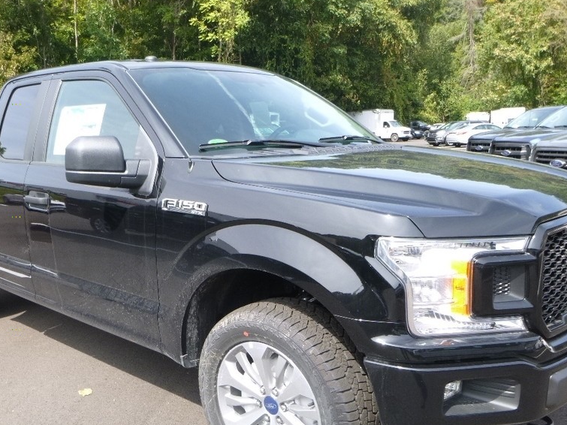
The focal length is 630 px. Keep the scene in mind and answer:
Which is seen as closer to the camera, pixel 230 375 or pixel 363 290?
pixel 363 290

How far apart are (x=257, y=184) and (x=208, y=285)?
52 cm

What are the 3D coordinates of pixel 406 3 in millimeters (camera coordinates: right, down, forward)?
(9058, -15433, 48291)

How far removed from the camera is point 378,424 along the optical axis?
7.98 ft

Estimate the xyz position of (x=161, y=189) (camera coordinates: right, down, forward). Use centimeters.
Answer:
(-58, -11, 301)

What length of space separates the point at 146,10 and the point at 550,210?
3368 cm

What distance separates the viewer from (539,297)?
232cm

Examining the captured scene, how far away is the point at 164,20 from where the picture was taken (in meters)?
32.7

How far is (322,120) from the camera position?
3.95 metres

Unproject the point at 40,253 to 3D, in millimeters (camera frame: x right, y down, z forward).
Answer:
(-1467, 247, 3751)

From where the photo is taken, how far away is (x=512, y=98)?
46167 millimetres

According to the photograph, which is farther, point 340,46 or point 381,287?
point 340,46

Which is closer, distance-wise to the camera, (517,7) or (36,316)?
(36,316)

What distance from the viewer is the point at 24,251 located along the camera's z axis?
154 inches

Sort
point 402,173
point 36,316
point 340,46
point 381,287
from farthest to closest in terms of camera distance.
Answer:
point 340,46 > point 36,316 > point 402,173 > point 381,287

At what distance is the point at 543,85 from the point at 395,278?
138ft

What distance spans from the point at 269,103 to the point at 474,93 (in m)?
59.2

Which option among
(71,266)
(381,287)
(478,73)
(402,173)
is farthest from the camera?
(478,73)

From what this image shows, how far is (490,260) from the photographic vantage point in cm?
224

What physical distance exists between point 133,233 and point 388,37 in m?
43.3

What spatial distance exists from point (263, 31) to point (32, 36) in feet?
39.1

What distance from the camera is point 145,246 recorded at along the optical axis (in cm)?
307

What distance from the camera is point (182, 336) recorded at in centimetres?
299
